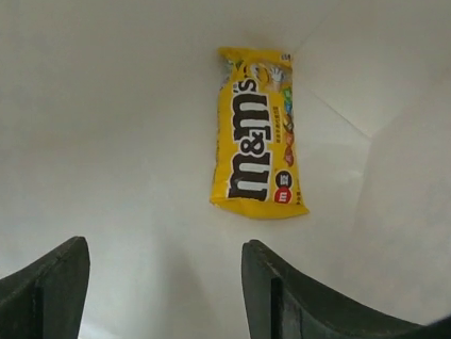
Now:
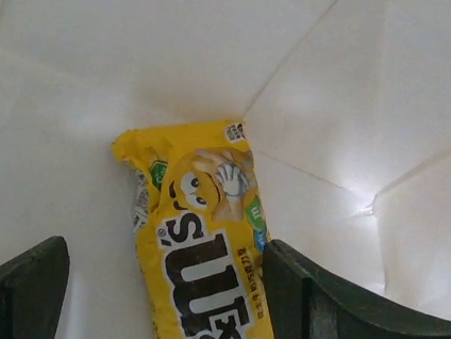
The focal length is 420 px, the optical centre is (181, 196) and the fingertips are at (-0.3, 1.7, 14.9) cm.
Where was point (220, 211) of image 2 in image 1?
[267, 85]
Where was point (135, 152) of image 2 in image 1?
[229, 52]
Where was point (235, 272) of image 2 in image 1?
[269, 114]
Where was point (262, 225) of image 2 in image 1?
[290, 101]
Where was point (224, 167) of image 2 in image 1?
[275, 69]
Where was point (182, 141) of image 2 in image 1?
[255, 51]
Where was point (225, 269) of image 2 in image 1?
[263, 110]
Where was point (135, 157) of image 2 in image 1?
[229, 53]
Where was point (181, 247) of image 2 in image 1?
[242, 93]
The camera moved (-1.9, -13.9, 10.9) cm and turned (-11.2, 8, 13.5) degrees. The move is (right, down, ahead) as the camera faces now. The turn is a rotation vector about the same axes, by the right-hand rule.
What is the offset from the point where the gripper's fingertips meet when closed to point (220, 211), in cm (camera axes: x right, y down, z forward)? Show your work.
In image 1: (267, 85)
Lens distortion: small
Without the rotation = (267, 85) rotated by (11.2, -8, -13.5) degrees = (172, -17)
Parallax in y = -17 − 211 = -228 px
Pixels from centre = -17 − 196 = -213 px
Depth = (focal length × move down − pixels from centre × move ahead) / parallax = (420 × (-13.9) − (-213) × 10.9) / (-228) = (-5838 − (-2321.7)) / (-228) = -3516.3 / (-228) = 15.4 cm
Right of the camera = (x − centre x) × depth / focal length = (220 − 181) × 15.4 / 420 = 1.4 cm
Down from the camera = (y − centre y) × depth / focal length = (211 − 196) × 15.4 / 420 = 0.6 cm
From the fingertips = (right, down, depth) − fingertips = (1.4, 0.6, 15.4) − (-0.3, 1.7, 14.9) = (1.7, -1.1, 0.5) cm
Between the fingers? maybe
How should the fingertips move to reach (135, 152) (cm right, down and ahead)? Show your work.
In image 1: (229, 52)
Lens distortion: small
Without the rotation = (229, 52) rotated by (11.2, -8, -13.5) degrees = (124, -48)
Parallax in y = -48 − 152 = -200 px
Pixels from centre = -48 − 196 = -244 px
Depth = (focal length × move down − pixels from centre × move ahead) / parallax = (420 × (-13.9) − (-244) × 10.9) / (-200) = (-5838 − (-2659.6)) / (-200) = -3178.4 / (-200) = 15.9 cm
Right of the camera = (x − centre x) × depth / focal length = (135 − 181) × 15.9 / 420 = -1.7 cm
Down from the camera = (y − centre y) × depth / focal length = (152 − 196) × 15.9 / 420 = -1.7 cm
From the fingertips = (right, down, depth) − fingertips = (-1.7, -1.7, 15.9) − (-0.3, 1.7, 14.9) = (-1.4, -3.4, 1.0) cm
Between the fingers? no
